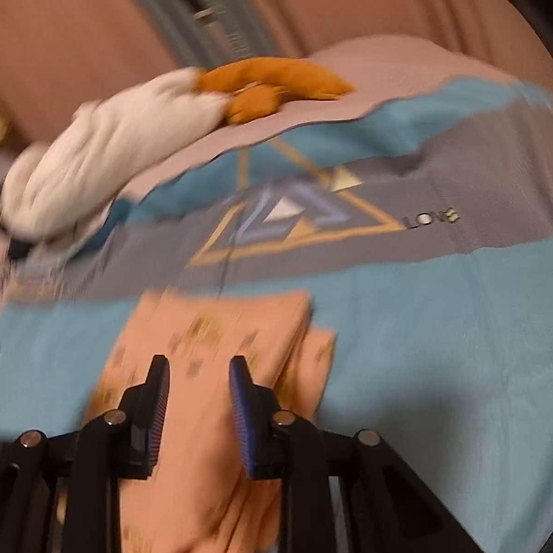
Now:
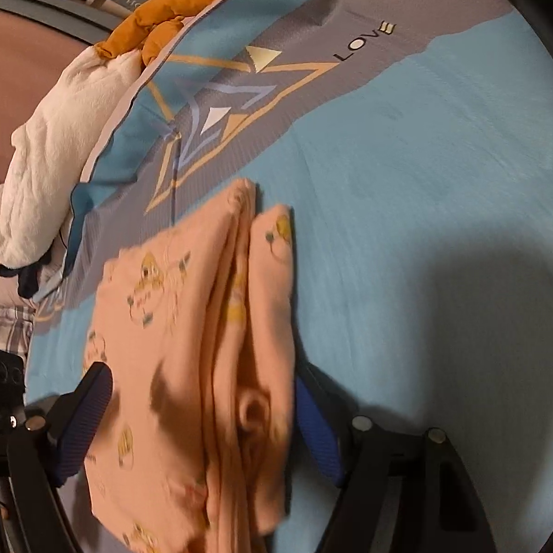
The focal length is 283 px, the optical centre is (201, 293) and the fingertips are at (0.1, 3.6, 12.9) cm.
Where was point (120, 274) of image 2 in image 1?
[167, 312]
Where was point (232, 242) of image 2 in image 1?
[292, 343]
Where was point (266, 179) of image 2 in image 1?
[321, 301]
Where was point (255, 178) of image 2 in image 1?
[313, 298]
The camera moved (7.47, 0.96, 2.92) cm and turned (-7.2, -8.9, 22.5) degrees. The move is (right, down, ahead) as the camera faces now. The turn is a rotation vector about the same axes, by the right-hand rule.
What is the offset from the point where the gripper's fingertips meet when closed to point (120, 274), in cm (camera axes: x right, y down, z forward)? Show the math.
Same point in image 1: (167, 312)
Lens distortion: small
With the camera's turn undone = (167, 312) rotated by (7.2, 8.9, -22.5) degrees = (213, 280)
Shift in x = 213 − 120 = 93 px
Pixels from centre = 213 − 201 = 12 px
Depth = (focal length × move right − pixels from centre × move ahead) / shift = (283 × 7.47 − 12 × 2.92) / 93 = (2114.01 − 35.04) / 93 = 2078.97 / 93 = 22.4 cm
Right of the camera ≈ -6.6 cm
Down from the camera ≈ -1.6 cm
Offset = (right, down, depth) − fingertips = (-6.6, -1.6, 22.4) − (0.1, 3.6, 12.9) = (-6.7, -5.2, 9.5) cm
Between the fingers? no
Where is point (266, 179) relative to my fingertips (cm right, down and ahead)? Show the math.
Same point in image 1: (321, 301)
Lens distortion: small
With the camera's turn undone = (321, 301) rotated by (7.2, 8.9, -22.5) degrees = (364, 205)
Shift in x = 364 − 266 = 98 px
Pixels from centre = 364 − 201 = 163 px
Depth = (focal length × move right − pixels from centre × move ahead) / shift = (283 × 7.47 − 163 × 2.92) / 98 = (2114.01 − 475.96) / 98 = 1638.05 / 98 = 16.7 cm
Right of the camera ≈ 4.2 cm
Down from the camera ≈ -7.3 cm
Offset = (right, down, depth) − fingertips = (4.2, -7.3, 16.7) − (0.1, 3.6, 12.9) = (4.1, -10.9, 3.8) cm
Between the fingers? no
